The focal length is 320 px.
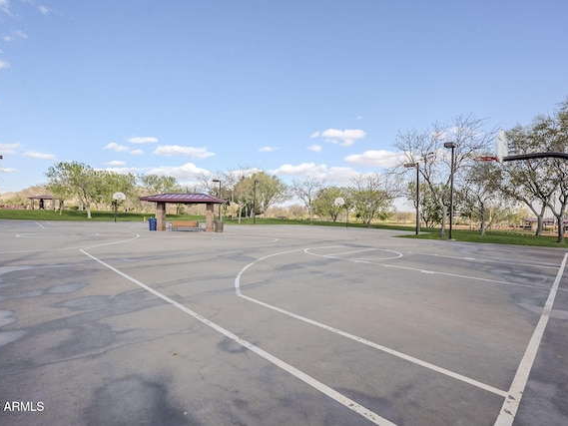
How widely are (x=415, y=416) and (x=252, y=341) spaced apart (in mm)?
2286

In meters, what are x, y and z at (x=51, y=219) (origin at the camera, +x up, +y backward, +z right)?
(-1.01, -45.92, -32.99)

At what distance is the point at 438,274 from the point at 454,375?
674cm

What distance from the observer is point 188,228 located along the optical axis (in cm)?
3191

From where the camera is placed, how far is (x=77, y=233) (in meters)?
22.7

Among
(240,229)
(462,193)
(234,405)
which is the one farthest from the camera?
(462,193)

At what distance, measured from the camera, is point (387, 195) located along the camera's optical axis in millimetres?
50250

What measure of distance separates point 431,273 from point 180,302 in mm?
7532

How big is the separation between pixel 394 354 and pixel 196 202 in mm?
25057

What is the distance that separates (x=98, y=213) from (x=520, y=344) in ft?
235

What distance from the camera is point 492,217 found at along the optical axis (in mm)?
59887

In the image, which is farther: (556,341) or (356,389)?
(556,341)

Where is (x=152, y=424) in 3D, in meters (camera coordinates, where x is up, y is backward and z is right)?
(-1.79, -2.72, -1.12)

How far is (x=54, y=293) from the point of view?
6898mm

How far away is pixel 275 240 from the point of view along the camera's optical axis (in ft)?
65.9

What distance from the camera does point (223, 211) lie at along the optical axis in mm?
78877

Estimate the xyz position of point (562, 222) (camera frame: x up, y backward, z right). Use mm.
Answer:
(-861, -26479, 23668)

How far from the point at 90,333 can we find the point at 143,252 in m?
9.37

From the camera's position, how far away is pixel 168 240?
18.8 m

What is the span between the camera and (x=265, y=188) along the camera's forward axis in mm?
65425

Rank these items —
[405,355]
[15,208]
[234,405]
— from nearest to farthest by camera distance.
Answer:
[234,405] → [405,355] → [15,208]
